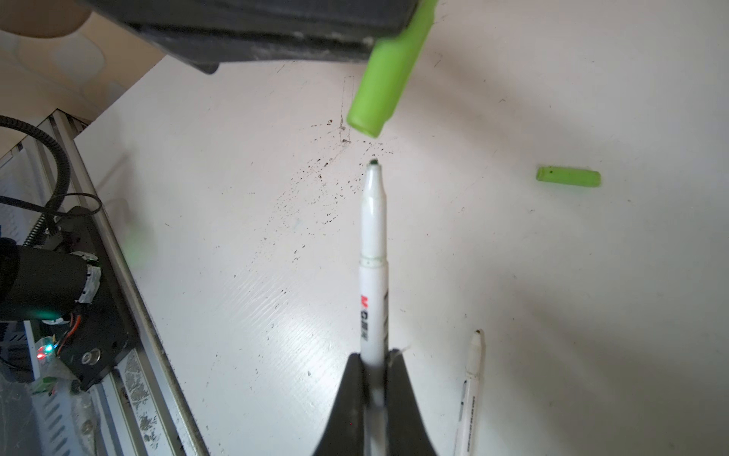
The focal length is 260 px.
[INFO] pixel <483, 140> ↔ pixel <362, 264> distance (inches): 8.2
[INFO] pixel <234, 225> distance from viewpoint (inches): 10.5
[INFO] estimated 3D distance, pixel <609, 301> to pixel <548, 29> (inches): 10.0
[INFO] pixel <76, 135> compared to pixel <483, 140>, nearer: pixel <483, 140>
[INFO] sensor-to-pixel <362, 264> distance (inches): 3.4
[INFO] spatial distance pixel <76, 135> to pixel <415, 332> (inches): 22.7
[INFO] camera depth of pixel <609, 301> (inches): 7.2
